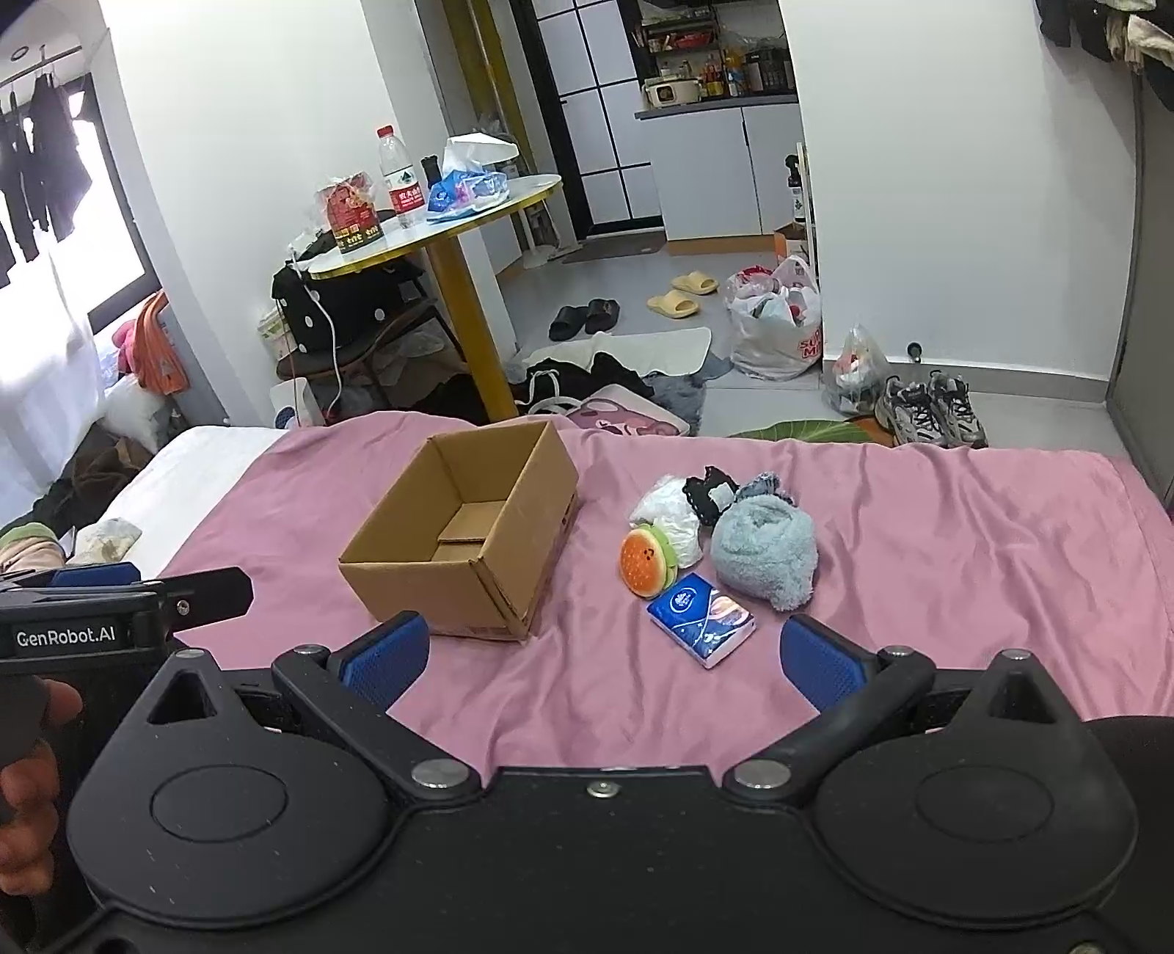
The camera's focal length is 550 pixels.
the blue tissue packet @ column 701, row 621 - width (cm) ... 5.1
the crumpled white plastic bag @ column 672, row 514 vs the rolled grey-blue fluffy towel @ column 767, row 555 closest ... rolled grey-blue fluffy towel
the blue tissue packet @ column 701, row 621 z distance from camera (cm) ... 39.5
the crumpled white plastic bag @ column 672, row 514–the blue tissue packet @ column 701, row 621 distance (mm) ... 120
